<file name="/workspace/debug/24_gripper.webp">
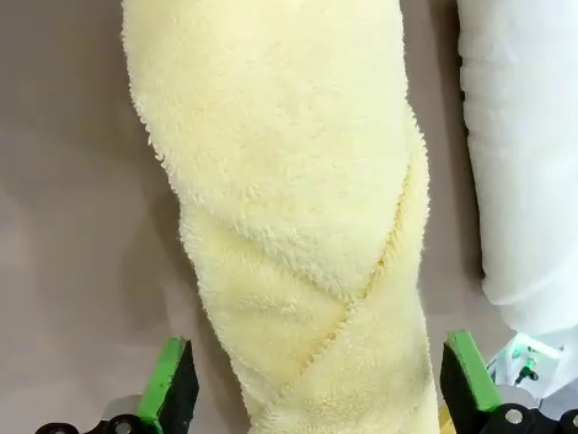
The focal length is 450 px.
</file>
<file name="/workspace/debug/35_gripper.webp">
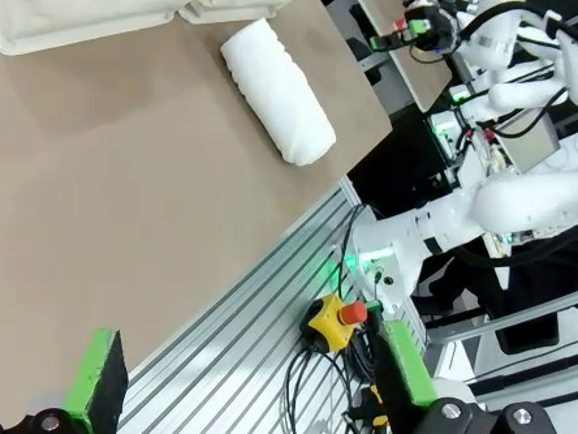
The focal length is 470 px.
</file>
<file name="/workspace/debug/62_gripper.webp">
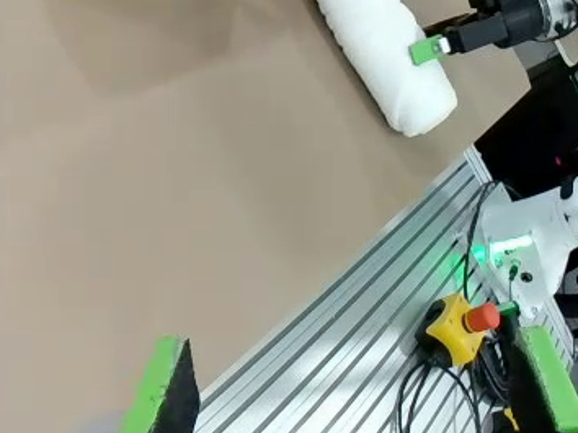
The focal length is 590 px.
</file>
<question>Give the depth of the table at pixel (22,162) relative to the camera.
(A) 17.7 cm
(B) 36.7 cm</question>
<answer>B</answer>
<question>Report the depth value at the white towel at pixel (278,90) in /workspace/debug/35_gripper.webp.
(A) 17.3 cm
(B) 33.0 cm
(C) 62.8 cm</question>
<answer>C</answer>
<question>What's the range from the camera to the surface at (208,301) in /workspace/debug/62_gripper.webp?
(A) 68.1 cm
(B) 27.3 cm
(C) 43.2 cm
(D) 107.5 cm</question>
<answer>C</answer>
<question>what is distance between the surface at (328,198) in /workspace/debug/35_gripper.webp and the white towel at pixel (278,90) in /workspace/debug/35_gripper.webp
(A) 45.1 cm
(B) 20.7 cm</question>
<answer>A</answer>
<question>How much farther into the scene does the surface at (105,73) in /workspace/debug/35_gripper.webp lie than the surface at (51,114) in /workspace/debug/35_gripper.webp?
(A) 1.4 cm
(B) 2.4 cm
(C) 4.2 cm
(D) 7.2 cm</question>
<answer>D</answer>
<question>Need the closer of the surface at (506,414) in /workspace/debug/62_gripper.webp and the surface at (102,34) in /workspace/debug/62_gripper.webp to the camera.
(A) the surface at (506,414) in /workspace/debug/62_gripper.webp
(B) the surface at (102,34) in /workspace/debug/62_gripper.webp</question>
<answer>B</answer>
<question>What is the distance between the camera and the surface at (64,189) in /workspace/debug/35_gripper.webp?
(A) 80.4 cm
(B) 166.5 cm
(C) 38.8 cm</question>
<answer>C</answer>
